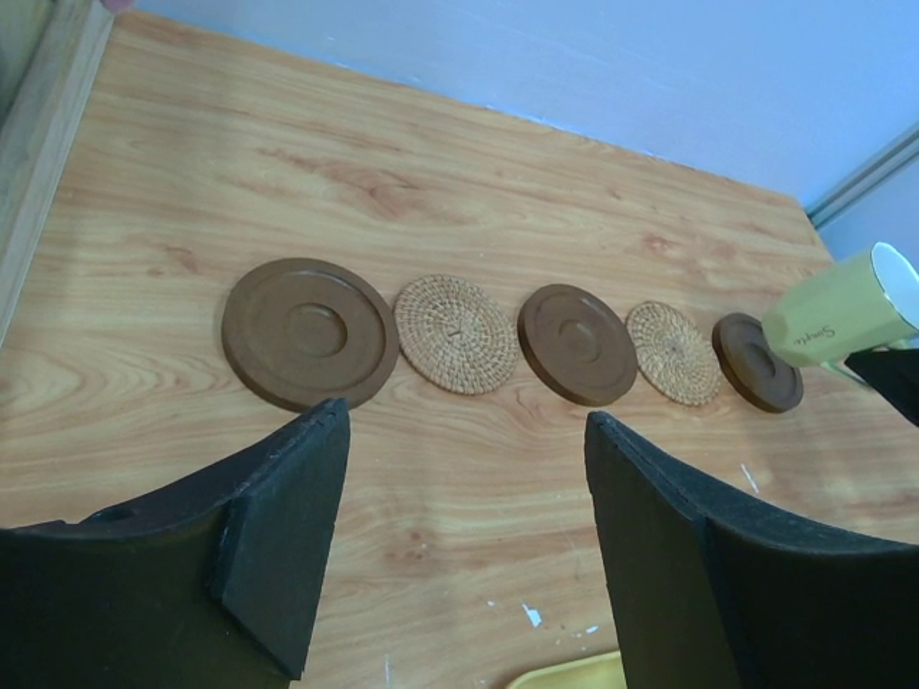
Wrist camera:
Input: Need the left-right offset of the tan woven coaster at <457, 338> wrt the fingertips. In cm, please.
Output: left by 1.1 cm
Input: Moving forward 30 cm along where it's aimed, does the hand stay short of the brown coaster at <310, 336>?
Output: no
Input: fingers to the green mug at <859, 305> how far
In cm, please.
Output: about 43.6 cm
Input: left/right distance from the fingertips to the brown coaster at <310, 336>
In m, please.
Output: left by 0.101 m
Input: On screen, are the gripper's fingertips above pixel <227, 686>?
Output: yes
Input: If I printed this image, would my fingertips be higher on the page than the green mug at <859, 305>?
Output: no
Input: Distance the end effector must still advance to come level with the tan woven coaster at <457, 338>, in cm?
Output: about 18.5 cm
